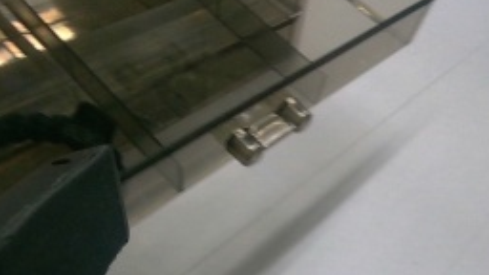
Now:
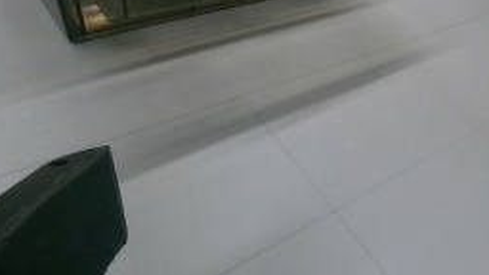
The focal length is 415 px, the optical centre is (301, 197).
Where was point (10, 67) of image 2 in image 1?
out of view
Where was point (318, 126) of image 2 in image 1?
out of view
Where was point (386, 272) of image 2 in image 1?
out of view
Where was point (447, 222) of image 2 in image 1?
out of view
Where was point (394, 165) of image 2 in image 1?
out of view
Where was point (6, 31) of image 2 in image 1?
out of view
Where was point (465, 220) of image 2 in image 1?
out of view
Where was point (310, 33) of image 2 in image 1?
hidden
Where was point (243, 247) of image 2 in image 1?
out of view
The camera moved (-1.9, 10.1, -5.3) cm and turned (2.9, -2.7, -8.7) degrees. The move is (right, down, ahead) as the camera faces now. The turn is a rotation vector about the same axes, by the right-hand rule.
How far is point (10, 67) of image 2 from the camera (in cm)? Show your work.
Match in image 1: out of view, so can't triangulate
Depth ≈ 22.2 cm
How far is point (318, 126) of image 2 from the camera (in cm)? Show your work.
Match in image 1: out of view, so can't triangulate
Depth ≈ 24.9 cm
